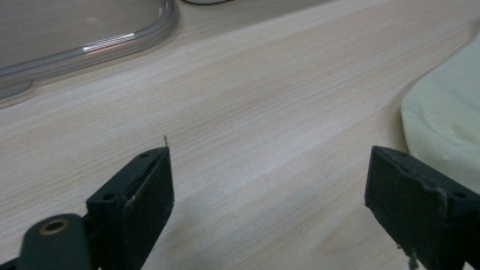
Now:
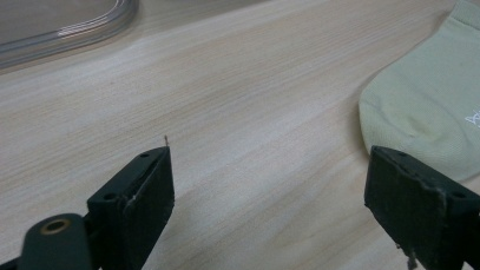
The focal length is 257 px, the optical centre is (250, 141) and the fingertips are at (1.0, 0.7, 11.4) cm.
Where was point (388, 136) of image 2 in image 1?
[435, 144]
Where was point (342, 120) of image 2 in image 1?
[383, 128]
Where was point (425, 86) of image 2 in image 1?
[467, 94]
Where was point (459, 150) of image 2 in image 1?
out of view
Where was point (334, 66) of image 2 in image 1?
[371, 74]
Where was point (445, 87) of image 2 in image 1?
out of view
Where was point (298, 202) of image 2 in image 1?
[344, 209]
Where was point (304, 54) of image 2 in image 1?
[341, 62]
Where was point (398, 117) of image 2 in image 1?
[443, 125]
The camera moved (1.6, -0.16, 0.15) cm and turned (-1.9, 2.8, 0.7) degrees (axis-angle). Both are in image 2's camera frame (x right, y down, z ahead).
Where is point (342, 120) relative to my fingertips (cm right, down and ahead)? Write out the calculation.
Match in image 1: (383, 128)
Lens distortion: small
Without the rotation = (383, 128) rotated by (1.9, -2.8, -0.7) degrees = (368, 118)
Shift in x = 368 - 342 = 26 px
Pixels from centre = 368 - 250 = 118 px
Depth = (focal length * move right - pixels from centre * move ahead) / shift = (257 * 1.6 - 118 * 0.15) / 26 = (411.2 - 17.7) / 26 = 393.5 / 26 = 15.1 cm
Right of the camera = (x - centre x) * depth / focal length = (342 - 250) * 15.1 / 257 = 5.4 cm
Down from the camera = (y - centre y) * depth / focal length = (120 - 141) * 15.1 / 257 = -1.2 cm
Offset = (right, down, depth) - fingertips = (5.4, -1.2, 15.1) - (1.0, 0.7, 11.4) = (4.4, -1.9, 3.7) cm
Would closing now pinch that exact spot? no
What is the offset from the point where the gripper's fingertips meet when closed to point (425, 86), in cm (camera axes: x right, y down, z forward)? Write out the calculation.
Match in image 1: (467, 94)
Lens distortion: small
Without the rotation = (467, 94) rotated by (1.9, -2.8, -0.7) degrees = (447, 85)
Shift in x = 447 - 425 = 22 px
Pixels from centre = 447 - 250 = 197 px
Depth = (focal length * move right - pixels from centre * move ahead) / shift = (257 * 1.6 - 197 * 0.15) / 22 = (411.2 - 29.55) / 22 = 381.65 / 22 = 17.3 cm
Right of the camera: about 11.9 cm
Down from the camera: about -3.8 cm
Offset = (right, down, depth) - fingertips = (11.9, -3.8, 17.3) - (1.0, 0.7, 11.4) = (10.9, -4.5, 5.9) cm
Would closing now pinch that exact spot? no
